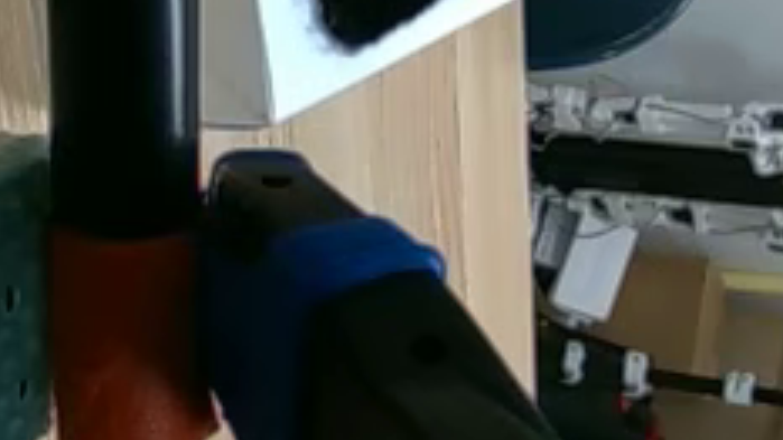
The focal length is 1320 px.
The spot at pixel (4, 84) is 0 mm above the table.
